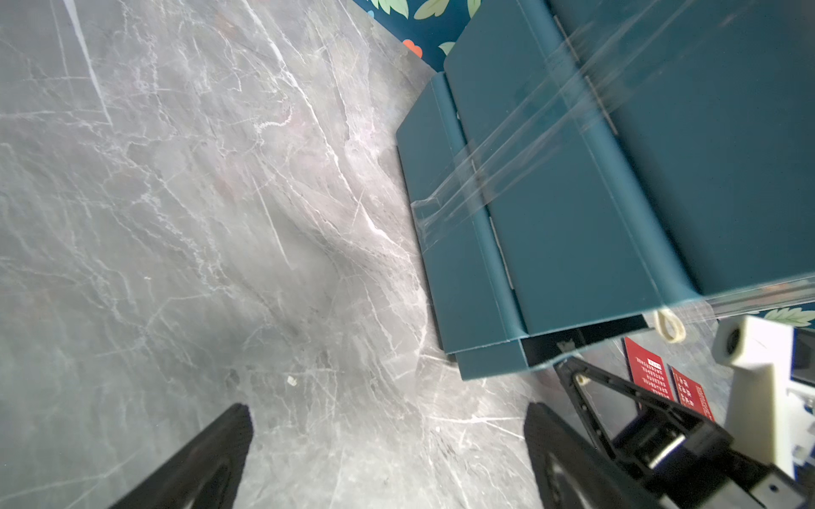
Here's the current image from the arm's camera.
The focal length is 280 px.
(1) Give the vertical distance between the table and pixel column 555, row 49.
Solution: Its height is 0.149m.
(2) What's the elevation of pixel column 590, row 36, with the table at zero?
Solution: It's 0.163m up.
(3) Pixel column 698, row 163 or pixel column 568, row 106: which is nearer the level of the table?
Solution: Pixel column 568, row 106 is lower.
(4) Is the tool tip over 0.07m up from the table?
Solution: Yes.
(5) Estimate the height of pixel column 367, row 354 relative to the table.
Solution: It's 0.000m up.
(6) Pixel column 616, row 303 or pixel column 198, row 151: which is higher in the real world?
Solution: Pixel column 616, row 303 is higher.
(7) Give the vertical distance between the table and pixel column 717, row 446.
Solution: Its height is 0.115m.
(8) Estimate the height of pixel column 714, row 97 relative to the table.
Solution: Its height is 0.183m.
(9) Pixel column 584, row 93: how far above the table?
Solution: It's 0.152m up.
